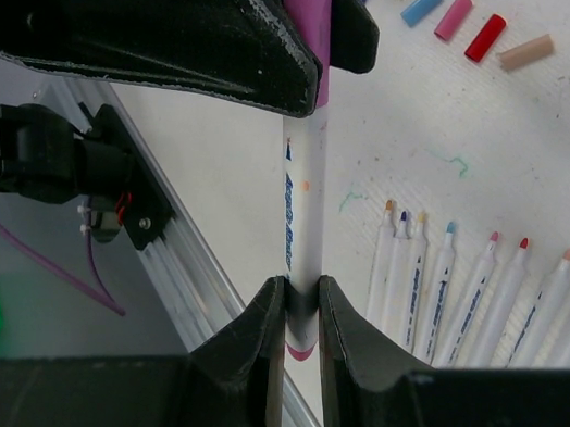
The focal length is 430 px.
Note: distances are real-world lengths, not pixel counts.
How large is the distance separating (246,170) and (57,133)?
0.622ft

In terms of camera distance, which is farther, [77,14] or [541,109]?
[541,109]

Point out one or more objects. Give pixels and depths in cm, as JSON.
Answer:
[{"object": "pen", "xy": [302, 225], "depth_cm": 13.0}]

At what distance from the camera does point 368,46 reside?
115 mm

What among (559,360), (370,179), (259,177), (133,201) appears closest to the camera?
(559,360)

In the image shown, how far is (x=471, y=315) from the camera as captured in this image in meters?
0.285

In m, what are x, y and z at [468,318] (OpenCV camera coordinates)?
(0.125, 0.072, 0.286)

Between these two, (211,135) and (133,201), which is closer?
(211,135)

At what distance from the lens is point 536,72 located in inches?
10.58

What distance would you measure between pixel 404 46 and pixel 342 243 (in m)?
0.164

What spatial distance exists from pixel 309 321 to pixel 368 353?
0.202 feet

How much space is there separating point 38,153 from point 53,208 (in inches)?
10.60

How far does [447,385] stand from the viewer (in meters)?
0.036

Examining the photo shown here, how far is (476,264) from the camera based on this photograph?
28.4cm

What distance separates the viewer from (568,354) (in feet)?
0.827

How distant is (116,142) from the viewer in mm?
541

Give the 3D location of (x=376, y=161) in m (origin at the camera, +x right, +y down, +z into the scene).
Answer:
(0.073, -0.041, 0.336)

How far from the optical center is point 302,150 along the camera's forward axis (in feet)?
0.399
